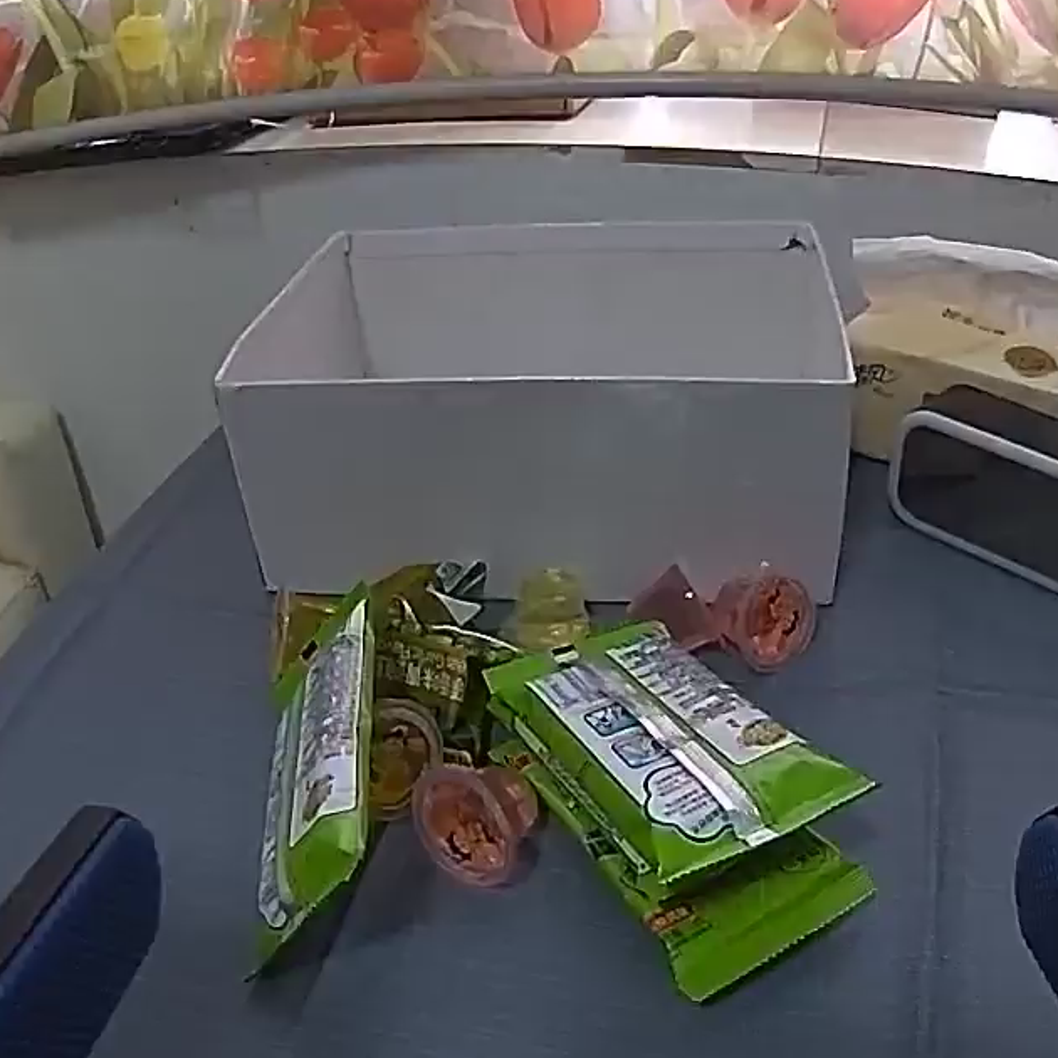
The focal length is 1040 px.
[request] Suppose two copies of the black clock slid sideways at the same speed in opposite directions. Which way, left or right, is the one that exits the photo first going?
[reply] right
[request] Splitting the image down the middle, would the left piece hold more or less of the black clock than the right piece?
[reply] less
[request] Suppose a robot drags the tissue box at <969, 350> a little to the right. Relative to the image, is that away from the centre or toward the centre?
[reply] away from the centre
